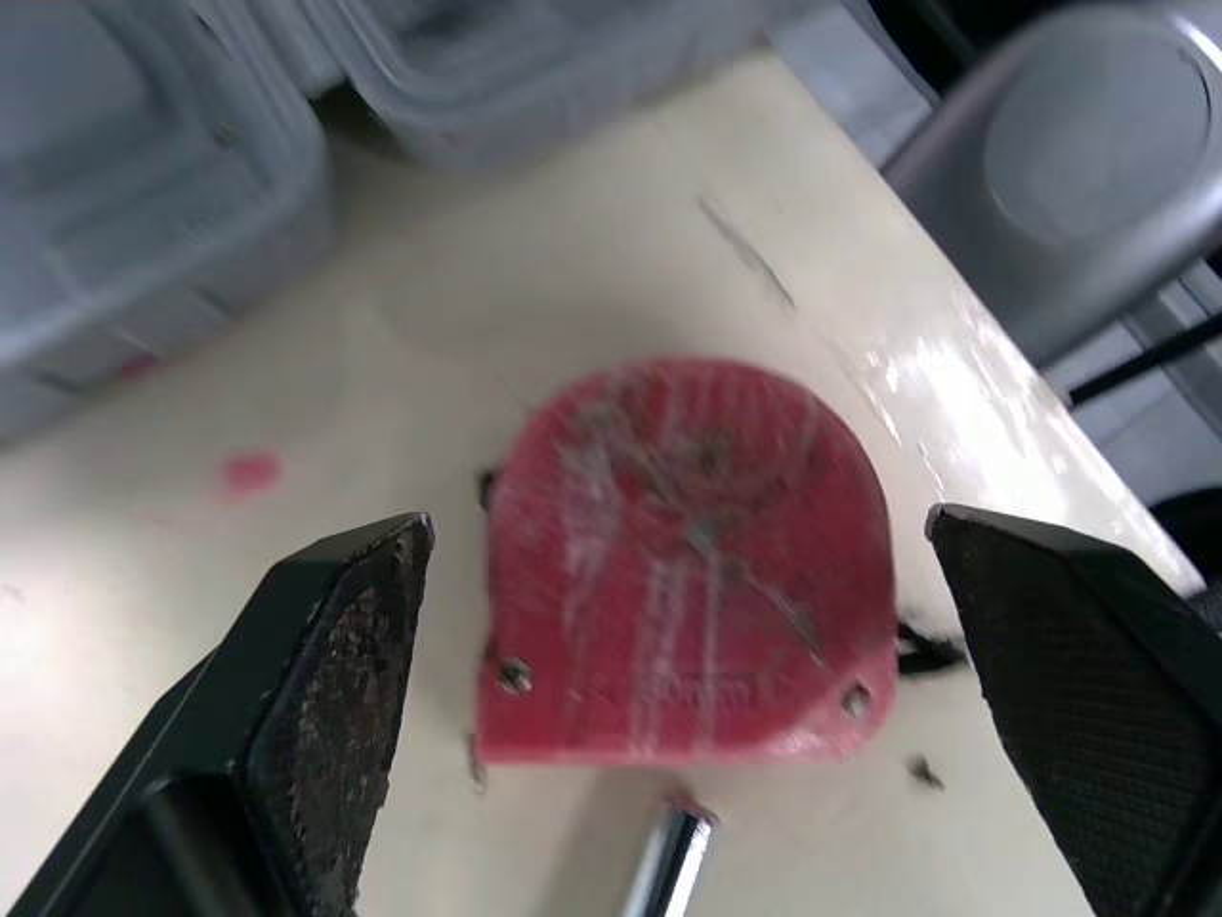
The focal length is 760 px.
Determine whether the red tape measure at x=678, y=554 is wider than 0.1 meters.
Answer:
nope
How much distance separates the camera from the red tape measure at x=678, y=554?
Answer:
I'd say 9.5 centimeters.
